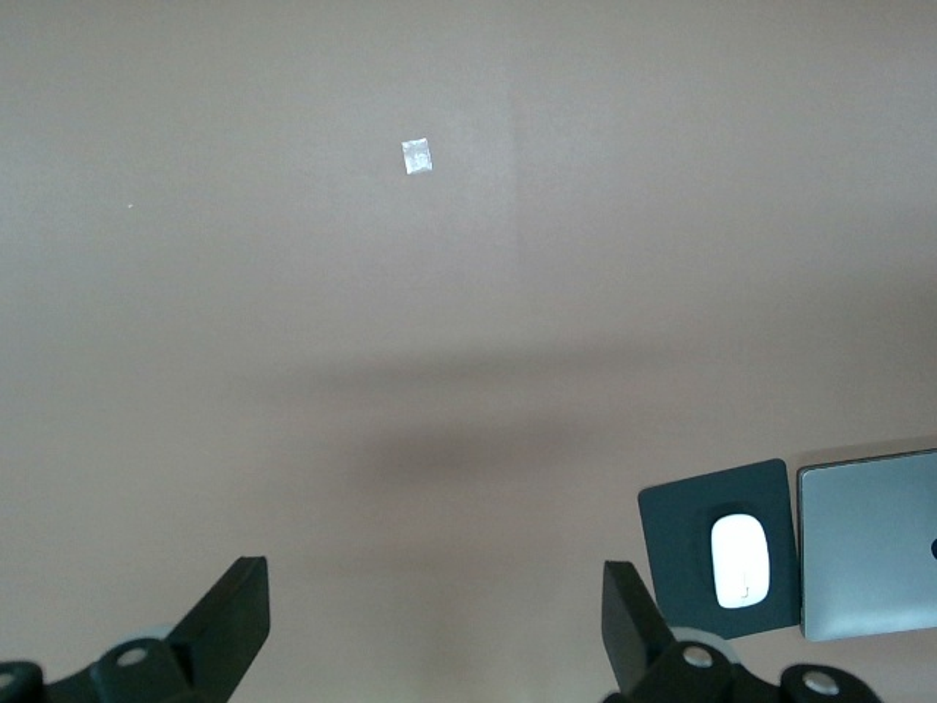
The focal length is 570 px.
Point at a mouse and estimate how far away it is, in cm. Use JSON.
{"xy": [740, 542], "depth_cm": 60.8}
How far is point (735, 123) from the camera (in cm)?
53.5
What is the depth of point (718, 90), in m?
0.53
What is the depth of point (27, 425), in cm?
58.4
